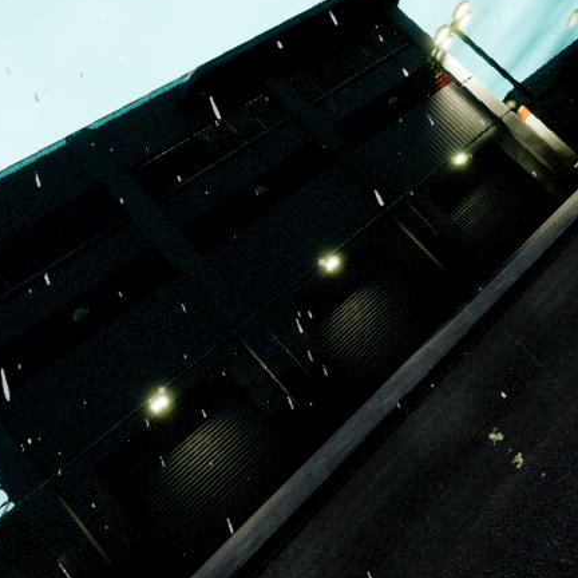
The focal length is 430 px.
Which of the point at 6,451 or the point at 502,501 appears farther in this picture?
the point at 6,451

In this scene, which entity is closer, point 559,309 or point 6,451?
point 559,309

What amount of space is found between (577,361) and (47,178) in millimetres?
18013

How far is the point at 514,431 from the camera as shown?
4479 mm

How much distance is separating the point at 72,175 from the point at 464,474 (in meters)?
17.2

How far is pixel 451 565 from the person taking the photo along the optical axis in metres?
3.38

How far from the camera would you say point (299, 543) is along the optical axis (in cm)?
751

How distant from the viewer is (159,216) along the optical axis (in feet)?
54.3

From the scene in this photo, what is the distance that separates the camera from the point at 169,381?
14.6 meters

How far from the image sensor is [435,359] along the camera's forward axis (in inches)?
421

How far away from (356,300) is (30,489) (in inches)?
478

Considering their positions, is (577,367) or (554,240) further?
(554,240)

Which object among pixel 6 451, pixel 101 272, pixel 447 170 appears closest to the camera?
pixel 6 451

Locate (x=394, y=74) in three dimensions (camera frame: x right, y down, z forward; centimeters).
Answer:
(508, -1024, 2049)

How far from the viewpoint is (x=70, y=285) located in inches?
611

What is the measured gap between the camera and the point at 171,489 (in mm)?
13806

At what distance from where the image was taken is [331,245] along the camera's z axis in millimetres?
16965

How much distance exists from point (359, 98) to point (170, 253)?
1123cm

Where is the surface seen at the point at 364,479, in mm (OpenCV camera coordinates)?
(1396, 3492, 7626)

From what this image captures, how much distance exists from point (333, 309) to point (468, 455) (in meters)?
11.6

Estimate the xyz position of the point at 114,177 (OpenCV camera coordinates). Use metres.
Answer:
(-6.53, -4.19, 16.93)

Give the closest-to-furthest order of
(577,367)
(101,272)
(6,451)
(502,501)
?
(502,501) → (577,367) → (6,451) → (101,272)

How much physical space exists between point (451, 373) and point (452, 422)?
302 centimetres
